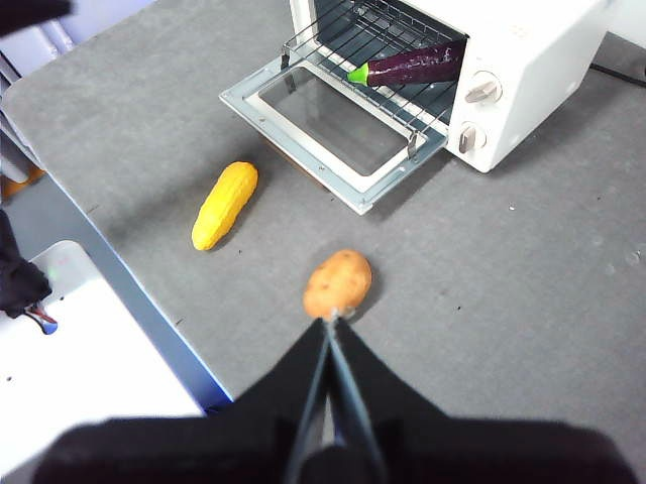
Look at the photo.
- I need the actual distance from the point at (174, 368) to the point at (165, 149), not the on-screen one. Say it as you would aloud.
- Thirty-two centimetres.
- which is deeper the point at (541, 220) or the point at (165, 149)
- The point at (165, 149).
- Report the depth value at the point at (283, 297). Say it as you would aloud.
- Fifty-five centimetres.
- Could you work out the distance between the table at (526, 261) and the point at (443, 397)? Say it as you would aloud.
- Nineteen centimetres.
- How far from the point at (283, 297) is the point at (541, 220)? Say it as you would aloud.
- Thirty-four centimetres.
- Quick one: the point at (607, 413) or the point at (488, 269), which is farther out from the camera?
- The point at (488, 269).
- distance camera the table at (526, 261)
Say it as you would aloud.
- Fifty-five centimetres.
